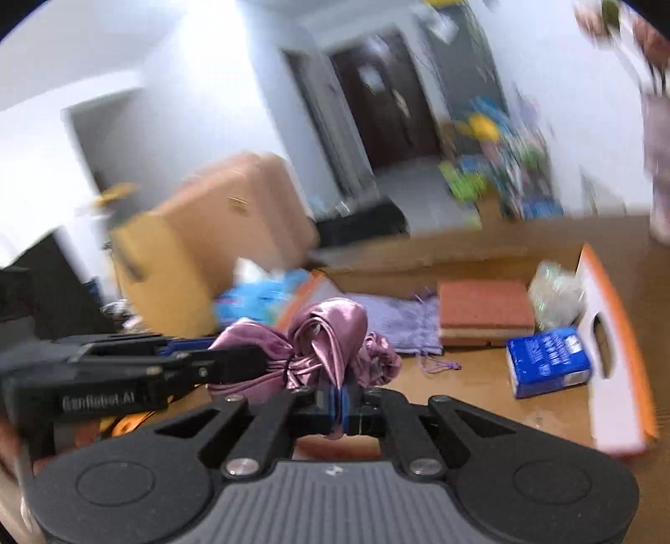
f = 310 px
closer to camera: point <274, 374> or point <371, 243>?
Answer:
point <274, 374>
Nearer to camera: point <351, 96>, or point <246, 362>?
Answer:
point <246, 362>
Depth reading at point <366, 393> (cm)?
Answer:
11.2 centimeters
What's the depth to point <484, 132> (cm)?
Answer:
195.2 centimeters
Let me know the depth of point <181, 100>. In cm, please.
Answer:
235.7 centimeters
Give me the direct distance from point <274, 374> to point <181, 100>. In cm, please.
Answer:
338.3 centimeters
